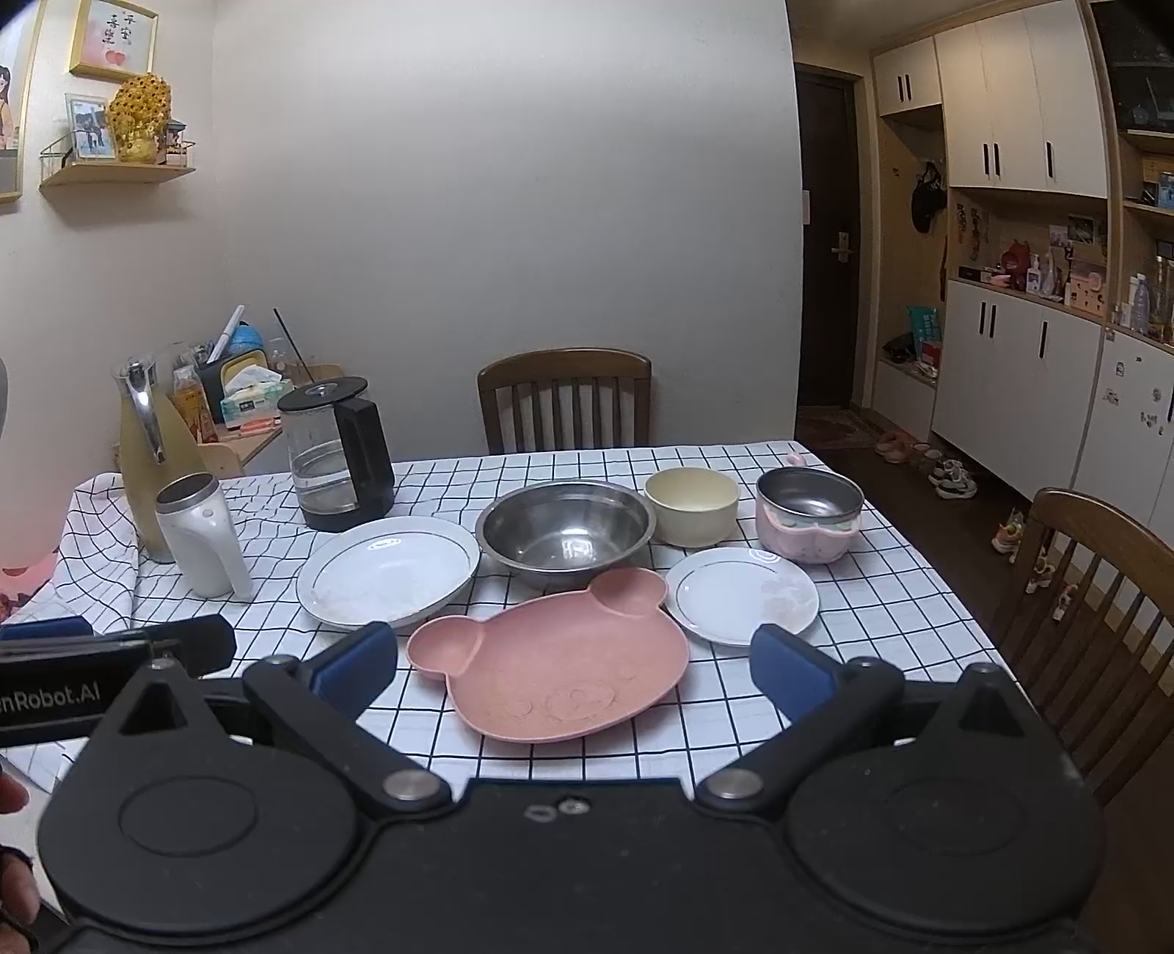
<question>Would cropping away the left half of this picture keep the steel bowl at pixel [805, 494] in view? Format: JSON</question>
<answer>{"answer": "yes"}</answer>
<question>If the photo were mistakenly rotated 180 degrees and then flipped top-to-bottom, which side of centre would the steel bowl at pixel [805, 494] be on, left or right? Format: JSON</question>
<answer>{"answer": "left"}</answer>
